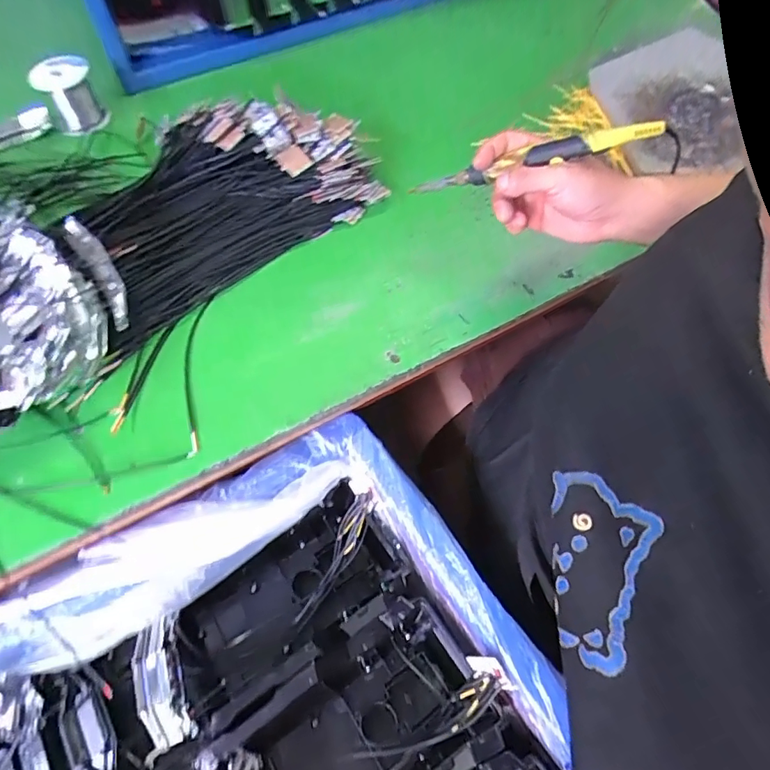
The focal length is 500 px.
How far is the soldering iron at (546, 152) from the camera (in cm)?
41.2
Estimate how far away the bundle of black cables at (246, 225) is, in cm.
51.5
